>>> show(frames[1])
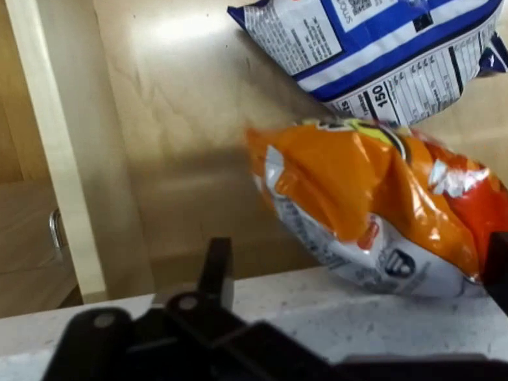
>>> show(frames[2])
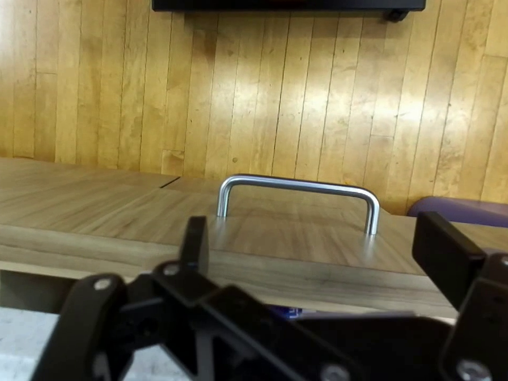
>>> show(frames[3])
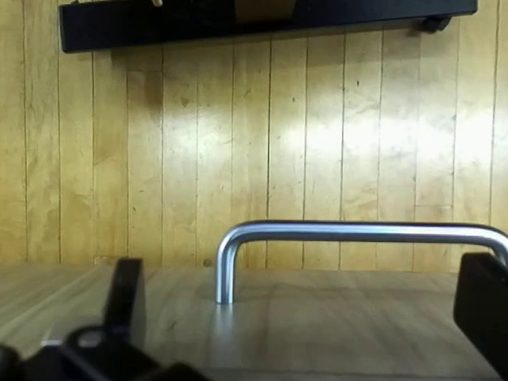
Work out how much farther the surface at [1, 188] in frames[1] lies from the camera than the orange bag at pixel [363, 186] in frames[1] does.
Roughly 72.1 cm farther from the camera.

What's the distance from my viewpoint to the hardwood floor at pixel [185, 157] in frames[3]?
Its depth is about 94.6 cm.

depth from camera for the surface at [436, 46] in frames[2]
That's 94.1 cm.

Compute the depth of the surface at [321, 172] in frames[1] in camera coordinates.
15.6 cm from the camera.

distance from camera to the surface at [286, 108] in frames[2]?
Close to 97.5 cm.

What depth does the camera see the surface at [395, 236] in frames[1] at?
It's about 15.5 cm away.

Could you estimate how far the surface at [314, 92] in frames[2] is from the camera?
It's roughly 96.7 cm from the lens.

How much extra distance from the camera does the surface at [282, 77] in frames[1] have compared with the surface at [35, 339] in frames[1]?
12.1 cm farther.

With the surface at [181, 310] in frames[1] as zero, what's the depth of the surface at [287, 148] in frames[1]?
The surface at [287, 148] in frames[1] is 5.3 cm farther back.

